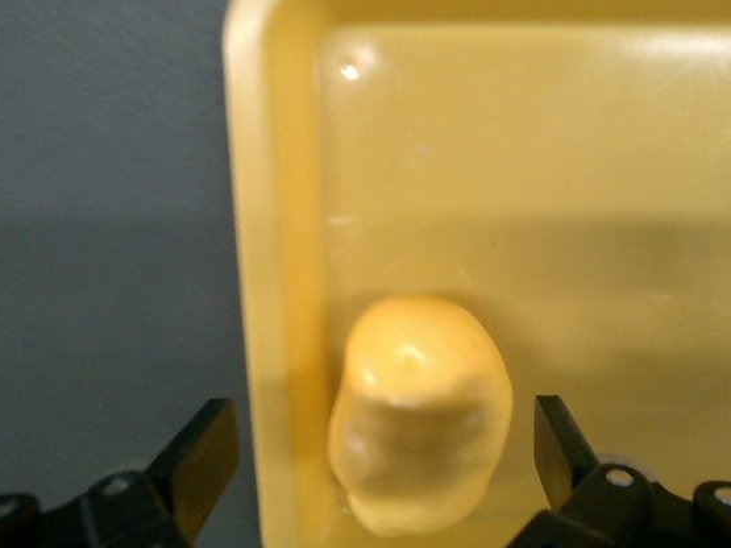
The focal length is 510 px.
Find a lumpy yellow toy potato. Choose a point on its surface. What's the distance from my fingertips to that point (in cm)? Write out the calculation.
Where the fingertips would meet: at (386, 430), depth ≈ 16.4 cm
Lumpy yellow toy potato: at (418, 414), depth ≈ 18.3 cm
Ahead = object depth − fingertip depth = 18.3 − 16.4 = 1.9 cm
Right of the fingertips ≈ 1.0 cm
Down from the fingertips ≈ 0.1 cm
Total distance = √(ahead² + right² + down²) = √(1.9² + 1.0² + 0.1²) = 2.1 cm
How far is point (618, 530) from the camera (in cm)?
8.8
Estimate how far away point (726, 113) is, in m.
0.200
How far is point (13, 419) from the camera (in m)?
0.238
